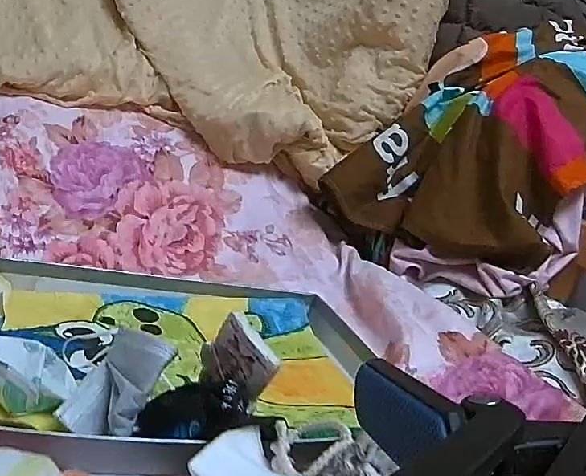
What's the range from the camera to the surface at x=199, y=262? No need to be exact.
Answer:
706 millimeters.
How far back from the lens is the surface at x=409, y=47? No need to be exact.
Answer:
901 millimeters.
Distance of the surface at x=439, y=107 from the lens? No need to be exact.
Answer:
864 millimeters.
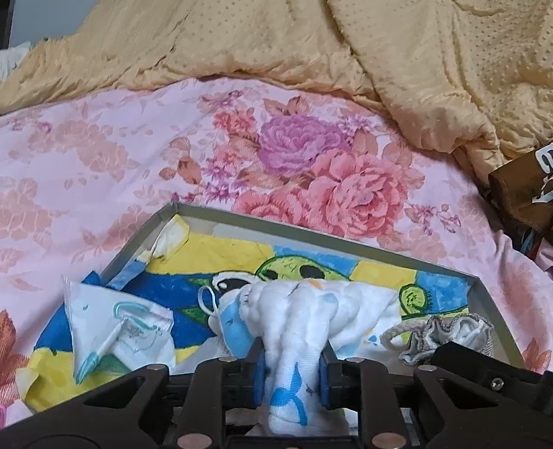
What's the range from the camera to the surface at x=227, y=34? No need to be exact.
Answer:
536 millimeters.
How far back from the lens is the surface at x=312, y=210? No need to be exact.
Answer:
420 millimeters.
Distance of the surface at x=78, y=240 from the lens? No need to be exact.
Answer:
250 millimeters.
